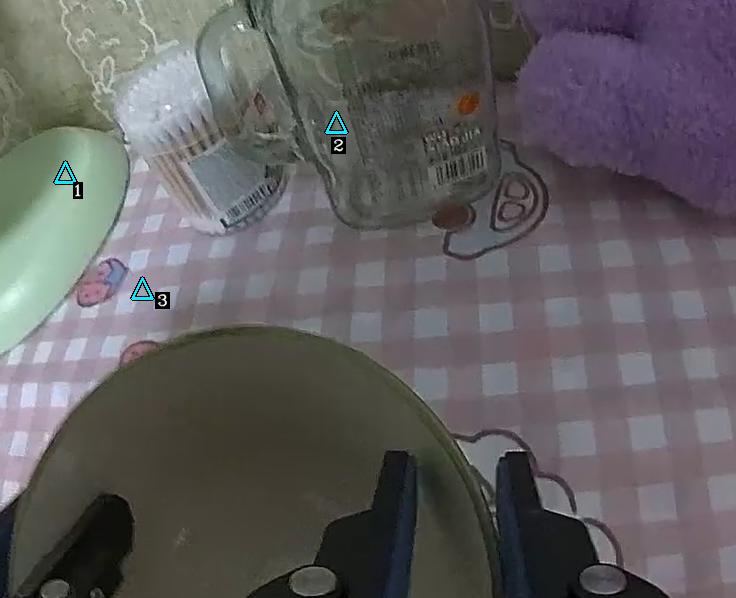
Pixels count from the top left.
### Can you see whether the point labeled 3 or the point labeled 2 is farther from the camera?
the point labeled 3

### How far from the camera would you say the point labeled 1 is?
300mm

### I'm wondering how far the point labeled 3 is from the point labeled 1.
107mm

